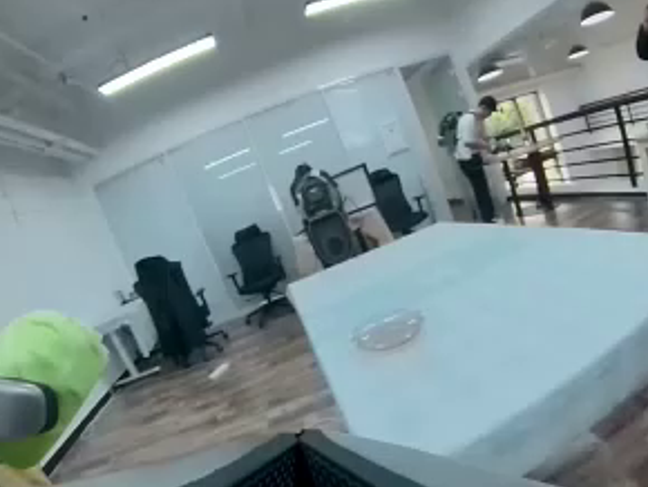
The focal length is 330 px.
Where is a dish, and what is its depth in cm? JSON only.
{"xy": [385, 333], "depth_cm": 69.5}
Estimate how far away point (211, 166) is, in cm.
411.9
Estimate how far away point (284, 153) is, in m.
4.120
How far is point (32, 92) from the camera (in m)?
3.015
